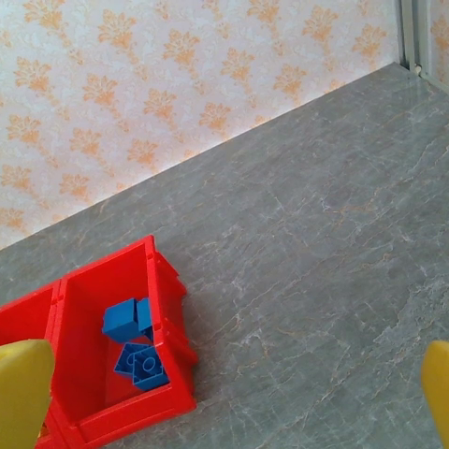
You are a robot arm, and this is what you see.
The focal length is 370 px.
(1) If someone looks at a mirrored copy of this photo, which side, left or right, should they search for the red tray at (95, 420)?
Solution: right
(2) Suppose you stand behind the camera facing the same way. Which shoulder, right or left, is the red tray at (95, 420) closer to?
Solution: left
